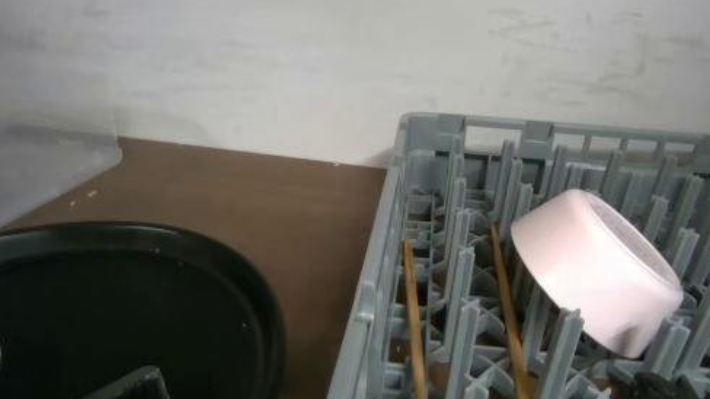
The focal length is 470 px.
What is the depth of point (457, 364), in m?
0.27
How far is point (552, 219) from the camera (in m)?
0.31
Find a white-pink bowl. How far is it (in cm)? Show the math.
Position in the image: (603, 273)
Edge pixels: (534, 209), (658, 325)
Size in the image = √((658 − 534)² + (325 − 209)²) = 170 px
Real size ≈ 10.1 cm
Depth = focal length × real size ÷ size in the image = 470 × 10.1 ÷ 170 = 27.9 cm
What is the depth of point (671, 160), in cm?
49.0
